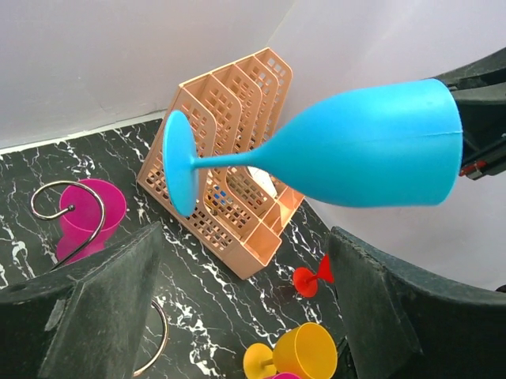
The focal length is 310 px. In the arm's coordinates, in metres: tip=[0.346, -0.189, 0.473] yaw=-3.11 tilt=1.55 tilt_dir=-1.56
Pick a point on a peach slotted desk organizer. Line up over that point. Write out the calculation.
Peach slotted desk organizer: pixel (231, 104)
Where the gripper would land: (86, 367)
Error right in the image ≈ 0.083 m
Error up in the image ≈ 0.386 m
Image right, in the arm's axes = (cos(yaw), sin(yaw)) = (cos(-3.11), sin(-3.11)) = (-1.000, -0.032)
Image up, in the arm's axes = (-sin(yaw), cos(yaw)) = (0.032, -1.000)
Move = error right × image right + error up × image up = 0.083 × (-1.000, -0.032) + 0.386 × (0.032, -1.000) = (-0.071, -0.389) m
Target = tip + move = (0.346, -0.189) + (-0.071, -0.389) = (0.275, -0.578) m
Distance to move = √((-0.071)² + (-0.389)²) = 0.395 m
Lined up already (within 0.02 m)? 0.395 ≥ 0.02, so no
